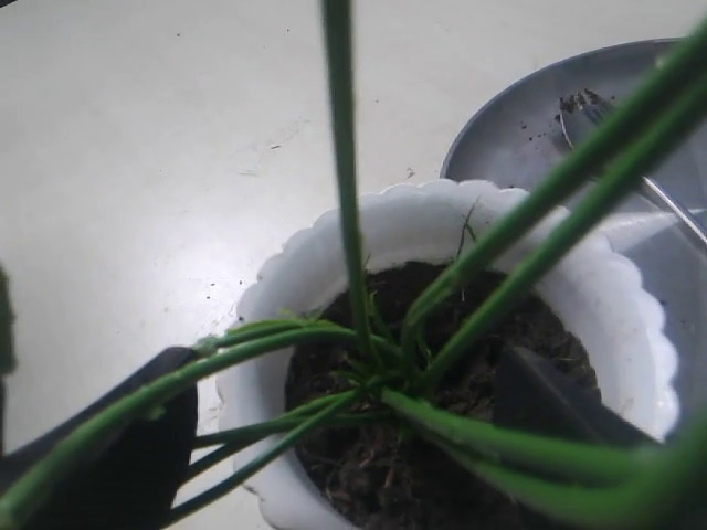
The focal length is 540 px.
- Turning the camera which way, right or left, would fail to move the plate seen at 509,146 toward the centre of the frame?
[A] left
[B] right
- A
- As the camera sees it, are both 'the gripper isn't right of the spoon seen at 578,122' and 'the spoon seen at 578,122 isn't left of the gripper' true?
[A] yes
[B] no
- A
